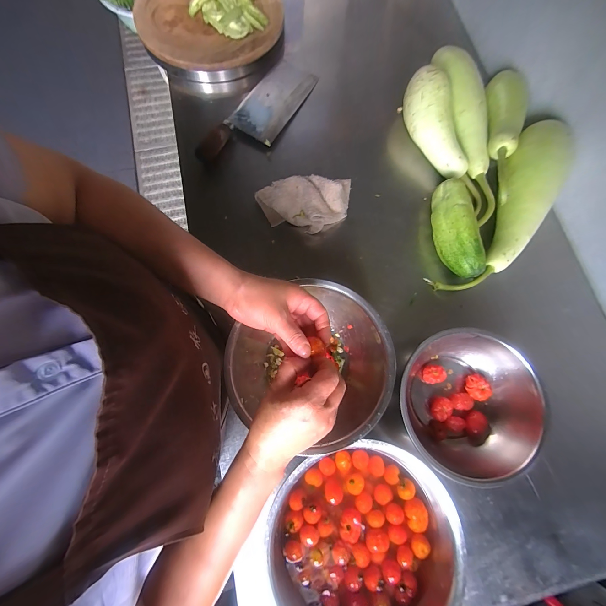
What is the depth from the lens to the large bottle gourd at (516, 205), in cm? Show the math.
Edge pixels: (567, 124), (458, 290)
Physical size parallel to the image plane: about 37.0 cm
Size in the image = sqrt((567 - 458)^2 + (290 - 124)^2) = 199 px
Focal length: about 270 px
Depth = focal length * physical size / size in the image = 270 * 37.0 / 199 = 50.2 cm
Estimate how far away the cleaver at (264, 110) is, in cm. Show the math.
Edge pixels: (298, 68), (204, 162)
Physical size parallel to the image plane: about 28.4 cm
Size in the image = sqrt((298 - 204)^2 + (162 - 68)^2) = 133 px
Depth = focal length * physical size / size in the image = 270 * 28.4 / 133 = 57.7 cm
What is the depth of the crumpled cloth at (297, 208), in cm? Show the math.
Edge pixels: (254, 197), (348, 208)
Physical size parallel to the image plane: about 17.8 cm
Size in the image = sqrt((348 - 254)^2 + (208 - 197)^2) = 95 px
Depth = focal length * physical size / size in the image = 270 * 17.8 / 95 = 50.6 cm
